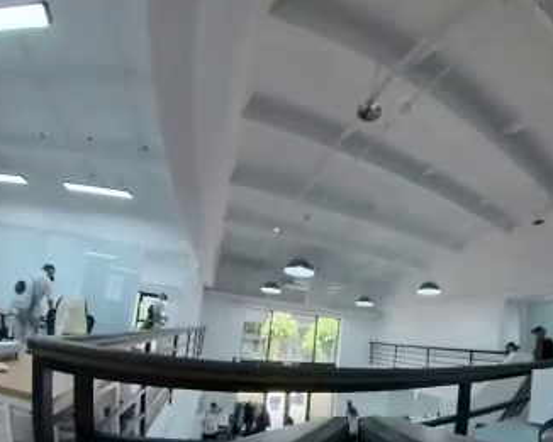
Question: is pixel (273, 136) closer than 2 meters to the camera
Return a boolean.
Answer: false

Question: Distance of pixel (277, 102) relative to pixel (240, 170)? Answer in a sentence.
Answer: Measured in 3D, the distance from pixel (240, 170) to pixel (277, 102) is 1.6 meters.

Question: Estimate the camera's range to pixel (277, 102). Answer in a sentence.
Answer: Looking through the camera, pixel (277, 102) is about 3.4 meters away.

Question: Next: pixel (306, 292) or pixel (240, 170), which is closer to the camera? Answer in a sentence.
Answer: Between pixel (306, 292) and pixel (240, 170), the one closer to the camera is pixel (240, 170).

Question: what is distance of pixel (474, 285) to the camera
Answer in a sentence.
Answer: From the lens, pixel (474, 285) is about 4.5 meters away.

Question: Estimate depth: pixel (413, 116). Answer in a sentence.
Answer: The picture puts pixel (413, 116) at a depth of 2.9 meters.

